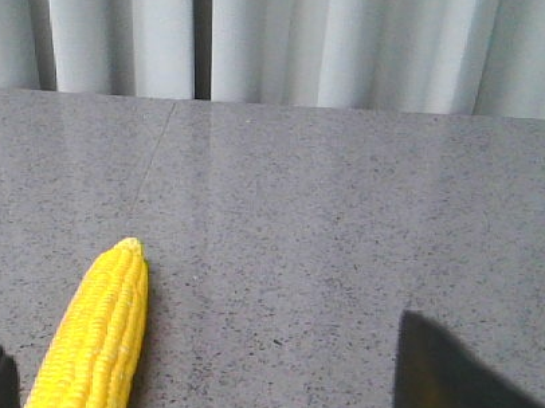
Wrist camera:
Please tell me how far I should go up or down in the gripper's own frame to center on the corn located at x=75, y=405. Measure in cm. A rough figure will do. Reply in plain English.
The up/down offset of the corn located at x=75, y=405 from the tool axis, in gripper coordinates, is 12 cm down.
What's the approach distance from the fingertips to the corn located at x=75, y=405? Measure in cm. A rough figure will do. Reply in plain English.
The forward offset of the corn located at x=75, y=405 from the gripper's fingertips along the gripper's pointing direction is 16 cm.
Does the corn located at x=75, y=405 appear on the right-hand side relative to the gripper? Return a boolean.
False
